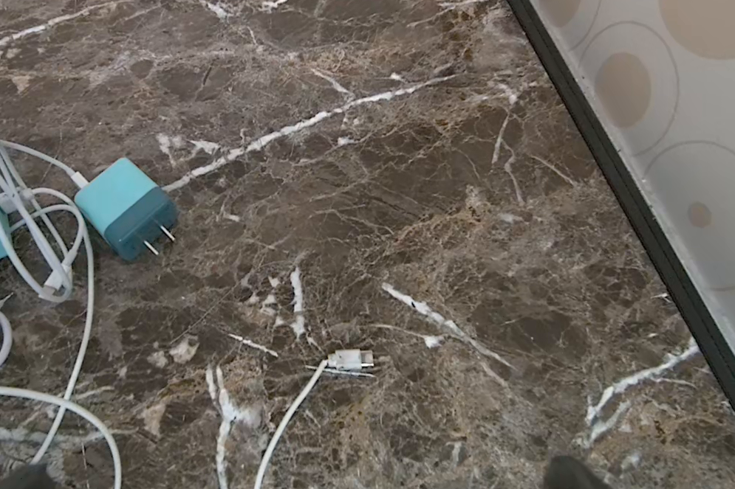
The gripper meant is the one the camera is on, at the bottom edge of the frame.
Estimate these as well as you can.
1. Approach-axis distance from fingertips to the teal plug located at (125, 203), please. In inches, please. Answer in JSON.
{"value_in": 7.8}
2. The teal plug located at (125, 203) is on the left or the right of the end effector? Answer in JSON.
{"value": "left"}
